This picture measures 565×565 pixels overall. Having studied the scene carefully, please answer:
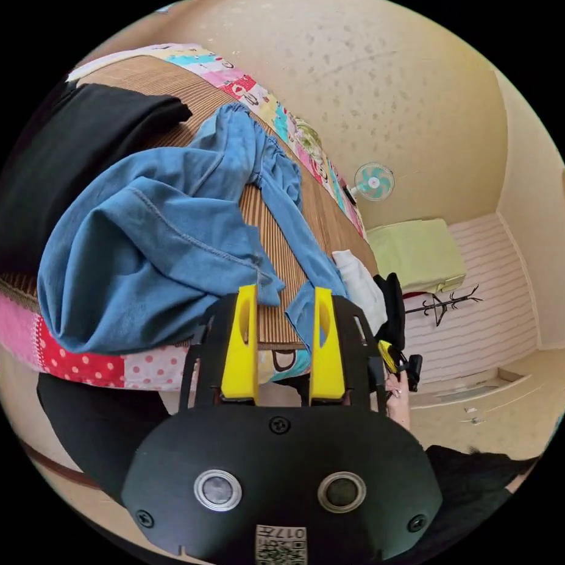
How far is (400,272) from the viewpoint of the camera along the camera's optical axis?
221.0 cm

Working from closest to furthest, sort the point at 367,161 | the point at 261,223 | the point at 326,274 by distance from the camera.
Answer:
the point at 261,223 → the point at 326,274 → the point at 367,161

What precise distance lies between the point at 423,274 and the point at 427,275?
61 mm

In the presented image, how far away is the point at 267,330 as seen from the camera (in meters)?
0.33

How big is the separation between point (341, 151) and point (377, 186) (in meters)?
0.53

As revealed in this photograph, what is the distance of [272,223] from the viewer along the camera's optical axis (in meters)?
0.46

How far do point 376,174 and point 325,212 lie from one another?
3.760 ft

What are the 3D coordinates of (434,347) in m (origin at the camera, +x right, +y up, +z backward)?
(2.479, -1.020, -2.013)

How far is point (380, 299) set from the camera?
0.78m

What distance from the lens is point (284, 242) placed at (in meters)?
0.47

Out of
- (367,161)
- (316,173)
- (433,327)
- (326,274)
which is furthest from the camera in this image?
(433,327)

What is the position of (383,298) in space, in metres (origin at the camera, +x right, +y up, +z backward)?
(0.525, -0.081, -0.807)

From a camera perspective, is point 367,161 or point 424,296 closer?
point 367,161

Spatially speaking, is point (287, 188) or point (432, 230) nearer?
point (287, 188)

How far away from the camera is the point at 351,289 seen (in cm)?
70.5

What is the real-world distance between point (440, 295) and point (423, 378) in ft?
4.59

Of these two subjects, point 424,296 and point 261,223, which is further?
point 424,296

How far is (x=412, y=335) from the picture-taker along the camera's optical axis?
2.31 meters

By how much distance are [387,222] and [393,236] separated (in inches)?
9.68

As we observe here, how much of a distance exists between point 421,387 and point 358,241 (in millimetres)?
2736

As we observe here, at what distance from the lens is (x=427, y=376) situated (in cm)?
195.0

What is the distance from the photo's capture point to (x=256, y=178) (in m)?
0.42

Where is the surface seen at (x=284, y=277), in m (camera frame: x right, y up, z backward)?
(0.006, 0.012, -0.429)
